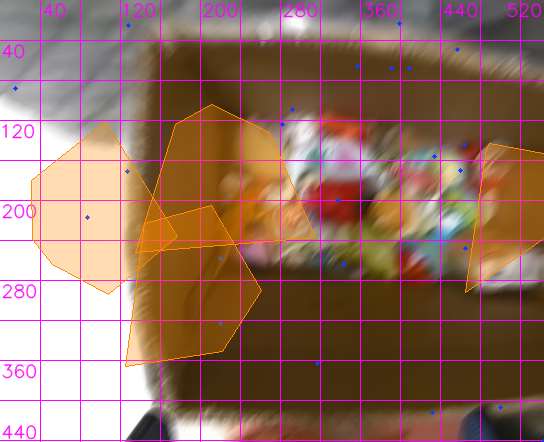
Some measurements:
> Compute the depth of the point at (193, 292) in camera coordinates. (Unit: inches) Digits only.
12.3
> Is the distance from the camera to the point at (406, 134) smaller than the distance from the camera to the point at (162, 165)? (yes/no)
No
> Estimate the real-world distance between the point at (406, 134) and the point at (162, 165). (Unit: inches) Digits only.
14.0
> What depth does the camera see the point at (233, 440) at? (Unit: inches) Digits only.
17.5
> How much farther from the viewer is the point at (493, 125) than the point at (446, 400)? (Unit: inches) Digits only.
5.7
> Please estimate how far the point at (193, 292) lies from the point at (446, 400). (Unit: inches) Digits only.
7.6
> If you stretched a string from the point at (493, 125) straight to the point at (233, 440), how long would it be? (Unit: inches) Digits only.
17.1
